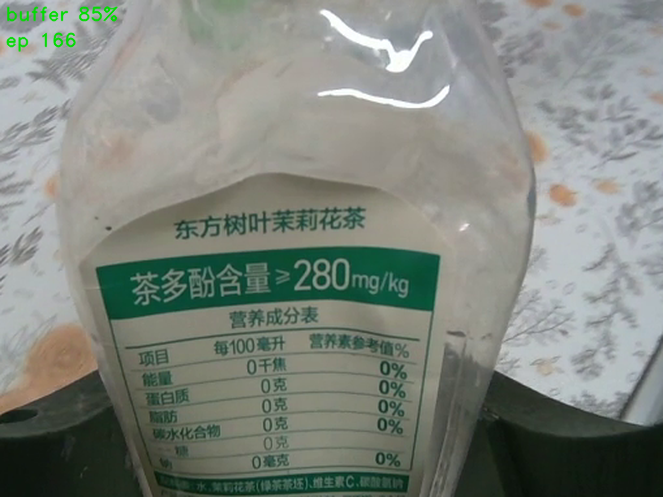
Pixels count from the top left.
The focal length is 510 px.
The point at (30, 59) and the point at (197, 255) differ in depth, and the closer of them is the point at (197, 255).
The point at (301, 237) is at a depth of 0.05m.
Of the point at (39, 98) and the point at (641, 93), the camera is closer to the point at (39, 98).
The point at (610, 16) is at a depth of 0.55m.
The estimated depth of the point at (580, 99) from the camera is 0.46m.
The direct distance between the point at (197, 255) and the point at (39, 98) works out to 0.45m.
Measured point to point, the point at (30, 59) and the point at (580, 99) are 0.49m apart.
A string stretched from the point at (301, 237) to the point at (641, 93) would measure 0.53m.
